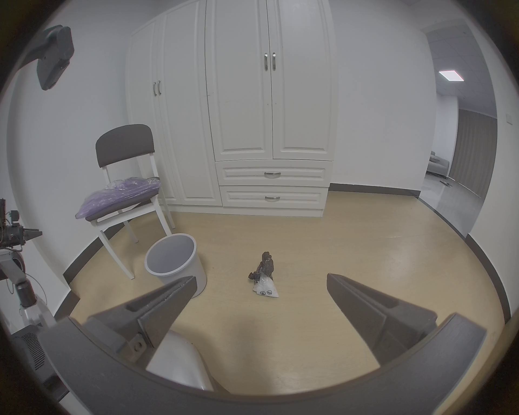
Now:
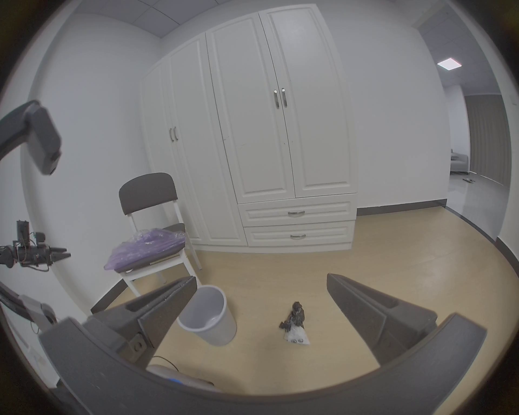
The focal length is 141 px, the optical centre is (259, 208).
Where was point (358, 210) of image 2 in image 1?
[332, 184]
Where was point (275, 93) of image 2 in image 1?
[265, 56]
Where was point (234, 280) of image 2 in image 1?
[207, 237]
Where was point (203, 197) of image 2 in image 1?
[181, 153]
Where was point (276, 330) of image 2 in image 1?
[246, 281]
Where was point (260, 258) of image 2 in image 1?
[234, 219]
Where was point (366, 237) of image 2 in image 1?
[338, 209]
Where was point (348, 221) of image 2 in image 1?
[321, 188]
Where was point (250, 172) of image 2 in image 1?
[230, 129]
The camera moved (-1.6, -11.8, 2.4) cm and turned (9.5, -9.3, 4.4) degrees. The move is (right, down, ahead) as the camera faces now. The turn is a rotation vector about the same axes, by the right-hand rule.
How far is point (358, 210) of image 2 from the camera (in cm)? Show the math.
In image 1: (332, 184)
Lens distortion: too large to triangulate
Depth ~ 131.6 cm
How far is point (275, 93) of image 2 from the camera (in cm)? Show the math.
In image 1: (265, 56)
Lens distortion: too large to triangulate
Depth ~ 65.5 cm
